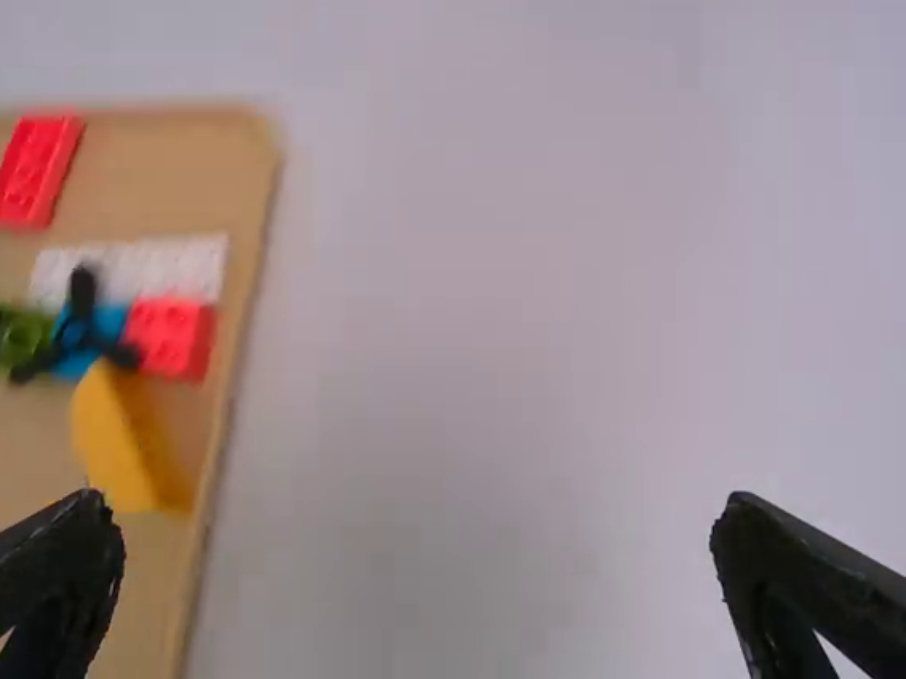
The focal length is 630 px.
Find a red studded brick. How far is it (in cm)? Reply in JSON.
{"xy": [32, 173], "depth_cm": 30.6}
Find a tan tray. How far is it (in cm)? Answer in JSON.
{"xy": [211, 170], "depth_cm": 30.4}
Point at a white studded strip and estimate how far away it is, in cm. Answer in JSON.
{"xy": [157, 269], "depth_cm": 27.8}
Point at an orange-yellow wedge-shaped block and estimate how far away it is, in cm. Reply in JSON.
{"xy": [131, 441], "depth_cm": 22.8}
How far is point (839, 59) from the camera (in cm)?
27.8
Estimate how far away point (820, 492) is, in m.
0.219
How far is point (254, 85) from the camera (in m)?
0.320
